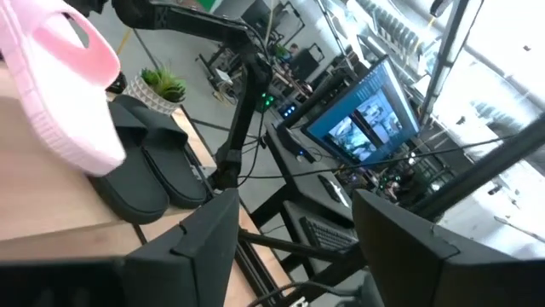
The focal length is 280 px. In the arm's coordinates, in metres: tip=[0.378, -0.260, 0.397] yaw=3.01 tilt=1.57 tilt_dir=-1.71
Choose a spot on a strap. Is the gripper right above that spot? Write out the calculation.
Strap: pixel (94, 60)
Spot straight below the gripper: below the image
Error right in the image ≈ -0.176 m
Error up in the image ≈ 0.226 m
Image right, in the arm's axes = (cos(yaw), sin(yaw)) = (cos(3.01), sin(3.01)) = (-0.991, 0.131)
Image up, in the arm's axes = (-sin(yaw), cos(yaw)) = (-0.131, -0.991)
Move = error right * image right + error up * image up = -0.176 * (-0.991, 0.131) + 0.226 * (-0.131, -0.991) = (0.145, -0.247) m
New position = tip + move = (0.378, -0.260) + (0.145, -0.247) = (0.523, -0.507) m
Length of the move = sqrt(0.145^2 + (-0.247)^2) = 0.286 m
Lined up (within 0.02 m)? 0.286 >= 0.02, so no
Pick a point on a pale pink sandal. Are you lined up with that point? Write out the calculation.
Pale pink sandal: pixel (40, 46)
Spot straight below the gripper: below the image
Error right in the image ≈ -0.200 m
Error up in the image ≈ 0.181 m
Image right, in the arm's axes = (cos(yaw), sin(yaw)) = (cos(3.01), sin(3.01)) = (-0.991, 0.131)
Image up, in the arm's axes = (-sin(yaw), cos(yaw)) = (-0.131, -0.991)
Move = error right * image right + error up * image up = -0.200 * (-0.991, 0.131) + 0.181 * (-0.131, -0.991) = (0.174, -0.206) m
New position = tip + move = (0.378, -0.260) + (0.174, -0.206) = (0.552, -0.466) m
Length of the move = sqrt(0.174^2 + (-0.206)^2) = 0.270 m
Lined up (within 0.02 m)? 0.270 >= 0.02, so no
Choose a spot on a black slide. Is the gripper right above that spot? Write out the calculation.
Black slide: pixel (165, 140)
Spot straight below the gripper: below the image
Error right in the image ≈ -0.066 m
Error up in the image ≈ 0.356 m
Image right, in the arm's axes = (cos(yaw), sin(yaw)) = (cos(3.01), sin(3.01)) = (-0.991, 0.131)
Image up, in the arm's axes = (-sin(yaw), cos(yaw)) = (-0.131, -0.991)
Move = error right * image right + error up * image up = -0.066 * (-0.991, 0.131) + 0.356 * (-0.131, -0.991) = (0.019, -0.361) m
New position = tip + move = (0.378, -0.260) + (0.019, -0.361) = (0.397, -0.621) m
Length of the move = sqrt(0.019^2 + (-0.361)^2) = 0.361 m
Lined up (within 0.02 m)? 0.361 >= 0.02, so no
